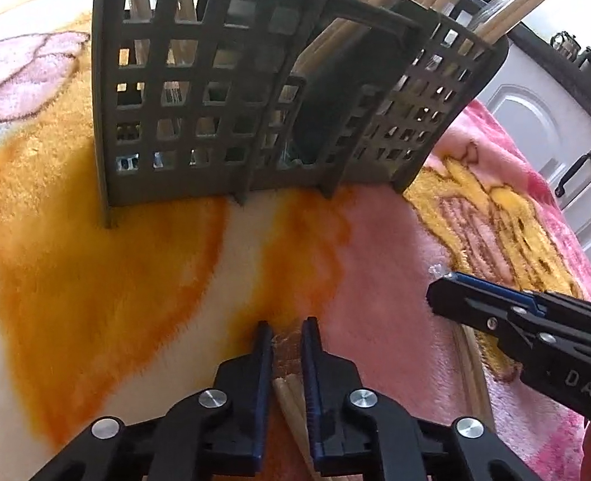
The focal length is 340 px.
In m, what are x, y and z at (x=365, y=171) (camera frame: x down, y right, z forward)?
(-0.038, 0.038, 0.183)

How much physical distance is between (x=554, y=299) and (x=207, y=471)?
0.185m

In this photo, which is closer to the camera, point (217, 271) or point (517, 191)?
point (217, 271)

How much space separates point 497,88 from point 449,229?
694 millimetres

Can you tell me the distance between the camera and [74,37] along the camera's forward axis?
19.4 cm

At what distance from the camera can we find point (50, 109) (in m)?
0.144

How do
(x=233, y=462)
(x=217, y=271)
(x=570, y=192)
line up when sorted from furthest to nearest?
1. (x=570, y=192)
2. (x=217, y=271)
3. (x=233, y=462)

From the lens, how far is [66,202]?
0.389ft

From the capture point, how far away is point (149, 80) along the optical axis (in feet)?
0.286

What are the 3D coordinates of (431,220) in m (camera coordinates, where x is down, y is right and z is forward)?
(-0.013, 0.084, 0.201)

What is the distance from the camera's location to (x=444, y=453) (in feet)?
0.207

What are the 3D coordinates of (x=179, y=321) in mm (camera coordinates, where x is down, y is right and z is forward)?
(27, -39, 111)

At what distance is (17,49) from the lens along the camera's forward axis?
166mm

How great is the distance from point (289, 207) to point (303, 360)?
0.082 metres

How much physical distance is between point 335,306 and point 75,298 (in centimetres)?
9.9

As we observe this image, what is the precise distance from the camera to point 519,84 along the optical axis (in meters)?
0.594

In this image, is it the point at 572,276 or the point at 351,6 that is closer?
the point at 351,6

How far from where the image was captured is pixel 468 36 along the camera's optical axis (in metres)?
0.118

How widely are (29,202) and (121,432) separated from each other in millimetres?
105

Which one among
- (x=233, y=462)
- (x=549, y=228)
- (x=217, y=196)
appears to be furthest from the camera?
(x=549, y=228)

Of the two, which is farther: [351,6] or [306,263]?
[306,263]

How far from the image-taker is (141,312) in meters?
0.107

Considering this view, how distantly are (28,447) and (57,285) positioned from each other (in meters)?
0.057
